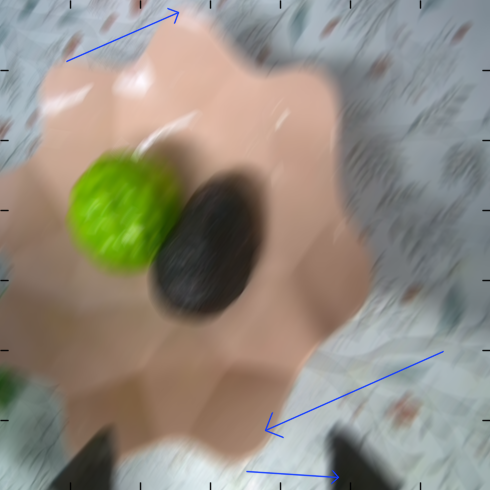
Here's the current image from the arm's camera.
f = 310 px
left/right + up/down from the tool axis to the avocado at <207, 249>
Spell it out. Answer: Left: one centimetre, up: two centimetres.
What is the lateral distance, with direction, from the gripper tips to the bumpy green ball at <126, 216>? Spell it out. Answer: Left: six centimetres.
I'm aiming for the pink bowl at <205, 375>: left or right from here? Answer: Left.
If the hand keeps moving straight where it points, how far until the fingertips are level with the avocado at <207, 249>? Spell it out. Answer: Ten centimetres.
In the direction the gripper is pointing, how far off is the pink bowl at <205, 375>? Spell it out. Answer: Nine centimetres.
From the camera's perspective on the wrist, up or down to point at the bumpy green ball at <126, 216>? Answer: Up.
